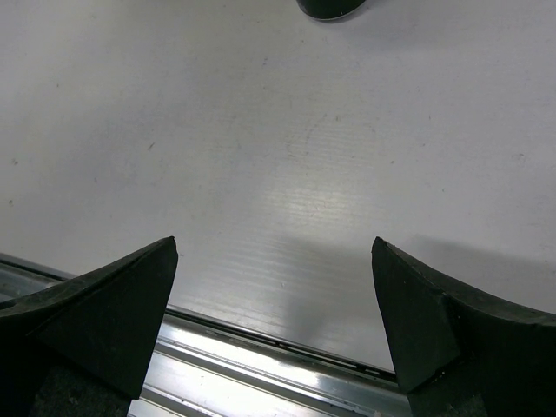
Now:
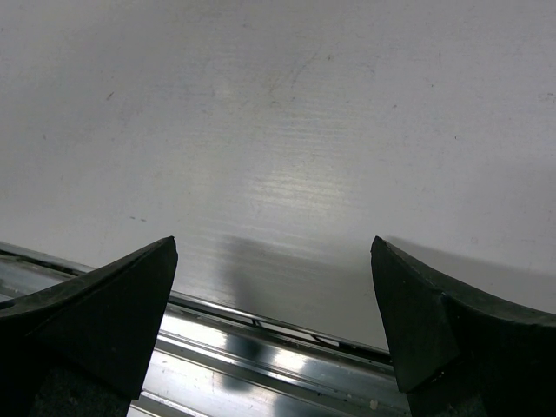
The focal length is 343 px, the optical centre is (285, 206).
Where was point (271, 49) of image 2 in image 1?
[288, 109]
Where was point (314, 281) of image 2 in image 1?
[326, 309]
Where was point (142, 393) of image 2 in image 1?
[180, 402]
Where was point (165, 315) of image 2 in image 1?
[202, 337]
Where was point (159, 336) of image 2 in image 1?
[197, 354]
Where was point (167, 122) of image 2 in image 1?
[200, 170]
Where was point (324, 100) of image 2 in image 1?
[333, 155]
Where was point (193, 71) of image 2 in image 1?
[221, 127]
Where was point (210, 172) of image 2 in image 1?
[238, 215]
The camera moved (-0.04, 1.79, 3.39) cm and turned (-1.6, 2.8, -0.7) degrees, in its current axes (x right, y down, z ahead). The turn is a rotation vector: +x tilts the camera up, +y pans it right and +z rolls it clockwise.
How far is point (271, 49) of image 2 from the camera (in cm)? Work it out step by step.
Match in image 1: (288, 109)
Lens distortion: small
Corrected for the turn = (288, 109) rotated by (1.6, -2.8, 0.7) degrees = (272, 98)
Disparity in y = 98 - 49 = 49 px
Pixels from centre = 98 - 206 = -108 px
Depth = (focal length · move down - pixels from centre · move ahead) / disparity = (343 · 1.79 - (-108) · 3.39) / 49 = (613.97 - (-366.12)) / 49 = 980.09 / 49 = 20.0 cm
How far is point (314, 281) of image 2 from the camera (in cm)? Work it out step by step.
Match in image 1: (326, 309)
Lens distortion: small
Corrected for the turn = (326, 309) rotated by (1.6, -2.8, 0.7) degrees = (308, 299)
Disparity in y = 299 - 281 = 18 px
Pixels from centre = 299 - 206 = 93 px
Depth = (focal length · move down - pixels from centre · move ahead) / disparity = (343 · 1.79 - 93 · 3.39) / 18 = (613.97 - 315.27) / 18 = 298.7 / 18 = 16.6 cm
